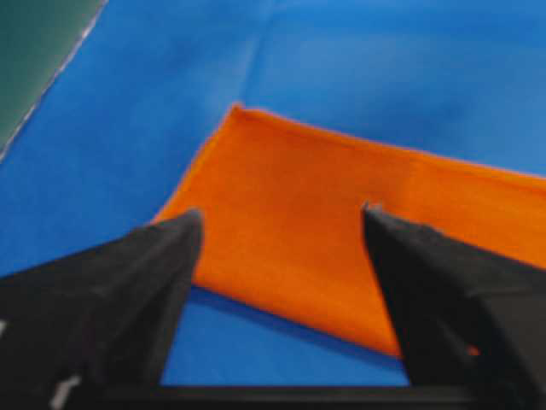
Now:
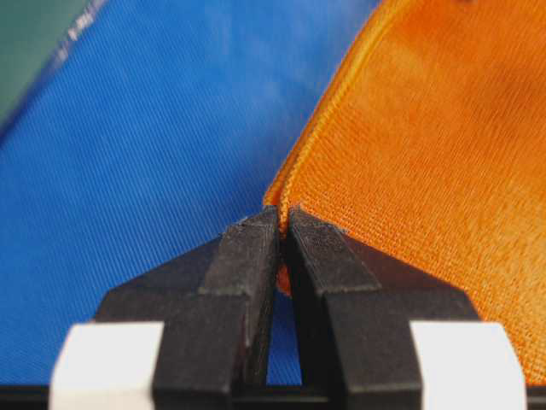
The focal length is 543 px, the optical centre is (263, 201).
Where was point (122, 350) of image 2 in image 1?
moved
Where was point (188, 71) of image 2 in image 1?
[51, 185]
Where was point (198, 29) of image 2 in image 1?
[56, 162]
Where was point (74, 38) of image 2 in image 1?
out of view
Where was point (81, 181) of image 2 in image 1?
out of view
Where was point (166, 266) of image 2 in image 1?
on the gripper
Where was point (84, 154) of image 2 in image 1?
out of view
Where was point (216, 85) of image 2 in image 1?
[67, 191]
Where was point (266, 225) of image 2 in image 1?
on the gripper
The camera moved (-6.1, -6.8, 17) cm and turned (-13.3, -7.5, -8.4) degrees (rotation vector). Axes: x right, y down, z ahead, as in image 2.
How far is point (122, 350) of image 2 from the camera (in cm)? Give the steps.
Same point in image 1: it moved, so can't triangulate
Estimated depth ≈ 6.8 cm
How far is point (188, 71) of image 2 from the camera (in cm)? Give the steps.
Same point in image 1: (51, 185)
Lens distortion: small
Without the rotation = (51, 185) rotated by (13.3, 7.5, 8.4) degrees = (136, 33)
Shift in x = 136 - 188 = -52 px
Pixels from centre = 136 - 263 = -127 px
Depth = (focal length × move right - pixels from centre × move ahead) / shift = (543 × (-6.1) - (-127) × 17) / (-52) = (-3312.3 - (-2159)) / (-52) = -1153.3 / (-52) = 22.2 cm
